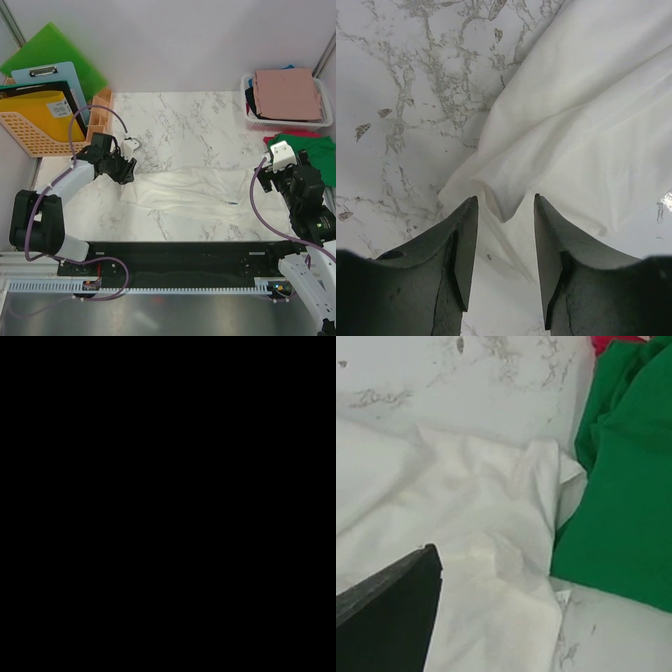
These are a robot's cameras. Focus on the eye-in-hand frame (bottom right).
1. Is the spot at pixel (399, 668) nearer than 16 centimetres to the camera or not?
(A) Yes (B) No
A
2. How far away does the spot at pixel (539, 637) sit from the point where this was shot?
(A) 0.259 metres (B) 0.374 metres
B
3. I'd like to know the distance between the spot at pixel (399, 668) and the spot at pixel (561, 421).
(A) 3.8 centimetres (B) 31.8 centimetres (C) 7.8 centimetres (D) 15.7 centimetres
B
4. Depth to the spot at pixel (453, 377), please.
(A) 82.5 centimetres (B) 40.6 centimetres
B
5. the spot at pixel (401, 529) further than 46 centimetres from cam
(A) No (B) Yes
A
